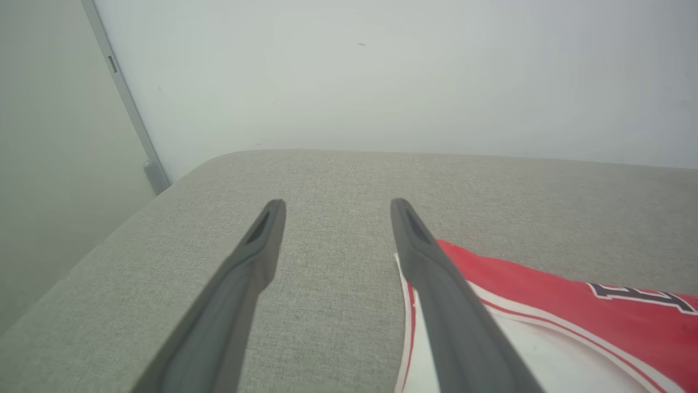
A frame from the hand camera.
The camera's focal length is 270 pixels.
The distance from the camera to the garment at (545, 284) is 22 cm.
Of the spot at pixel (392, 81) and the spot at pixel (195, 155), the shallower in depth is the spot at pixel (392, 81).
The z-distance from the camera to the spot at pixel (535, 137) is 57 cm.
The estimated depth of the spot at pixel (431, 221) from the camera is 30 cm.
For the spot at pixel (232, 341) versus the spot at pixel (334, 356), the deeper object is the spot at pixel (334, 356).
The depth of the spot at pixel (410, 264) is 8 cm.
